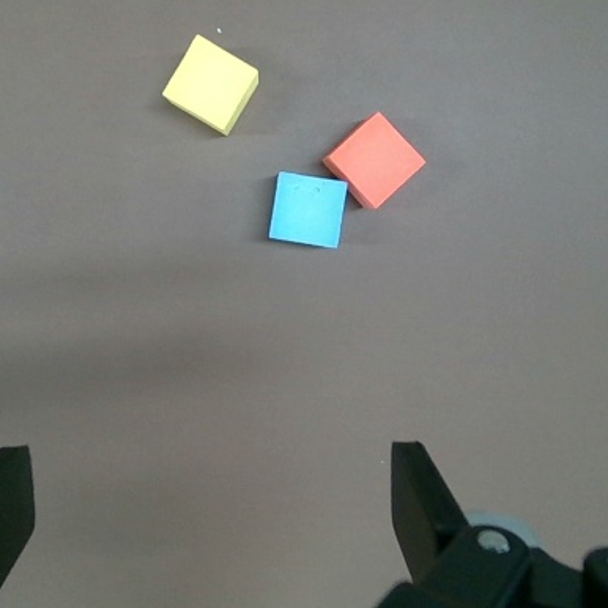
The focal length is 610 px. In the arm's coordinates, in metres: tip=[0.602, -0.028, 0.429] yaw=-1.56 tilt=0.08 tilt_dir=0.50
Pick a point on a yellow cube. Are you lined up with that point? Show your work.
Yellow cube: at (211, 84)
Going straight down, the gripper lands at: (254, 273)
Offset right in the picture ≈ -0.032 m
Offset up in the picture ≈ 0.170 m
Picture right, in the arm's axes = (cos(yaw), sin(yaw)) = (cos(-1.56), sin(-1.56)) = (0.011, -1.000)
Picture up, in the arm's axes = (-sin(yaw), cos(yaw)) = (1.000, 0.011)
Move = offset right · picture right + offset up · picture up = -0.032 · (0.011, -1.000) + 0.170 · (1.000, 0.011) = (0.170, 0.034) m
Target = tip + move = (0.602, -0.028) + (0.170, 0.034) = (0.772, 0.006) m
Distance to move = √(0.170² + 0.034²) = 0.173 m
Lined up (within 0.02 m)? 0.173 ≥ 0.02, so no
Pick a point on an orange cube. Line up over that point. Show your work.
Orange cube: at (377, 159)
Going straight down, the gripper lands at: (254, 273)
Offset right in the picture ≈ 0.109 m
Offset up in the picture ≈ 0.104 m
Picture right, in the arm's axes = (cos(yaw), sin(yaw)) = (cos(-1.56), sin(-1.56)) = (0.011, -1.000)
Picture up, in the arm's axes = (-sin(yaw), cos(yaw)) = (1.000, 0.011)
Move = offset right · picture right + offset up · picture up = 0.109 · (0.011, -1.000) + 0.104 · (1.000, 0.011) = (0.105, -0.108) m
Target = tip + move = (0.602, -0.028) + (0.105, -0.108) = (0.707, -0.136) m
Distance to move = √(0.105² + (-0.108)²) = 0.151 m
Already lined up (within 0.02 m)? 0.151 ≥ 0.02, so no
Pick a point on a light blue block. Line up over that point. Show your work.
Light blue block: at (309, 202)
Going straight down, the gripper lands at: (254, 273)
Offset right in the picture ≈ 0.051 m
Offset up in the picture ≈ 0.068 m
Picture right, in the arm's axes = (cos(yaw), sin(yaw)) = (cos(-1.56), sin(-1.56)) = (0.011, -1.000)
Picture up, in the arm's axes = (-sin(yaw), cos(yaw)) = (1.000, 0.011)
Move = offset right · picture right + offset up · picture up = 0.051 · (0.011, -1.000) + 0.068 · (1.000, 0.011) = (0.069, -0.050) m
Target = tip + move = (0.602, -0.028) + (0.069, -0.050) = (0.671, -0.078) m
Distance to move = √(0.069² + (-0.050)²) = 0.085 m
Already lined up (within 0.02 m)? 0.085 ≥ 0.02, so no
